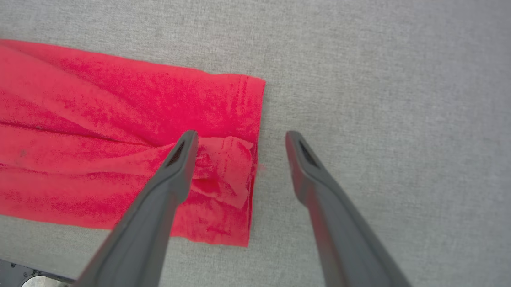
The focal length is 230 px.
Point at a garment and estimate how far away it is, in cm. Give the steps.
Location: (68, 118)
Endpoints: (82, 226), (109, 55)
Span in pixels = sqrt((109 - 82)^2 + (226 - 55)^2) = 173 px
True span: about 12.7 cm
Distance = focal length * true span / span in pixels = 230 * 12.7 / 173 = 16.9 cm
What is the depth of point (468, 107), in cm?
16.6
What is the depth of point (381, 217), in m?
0.161
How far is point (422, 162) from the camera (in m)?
0.162
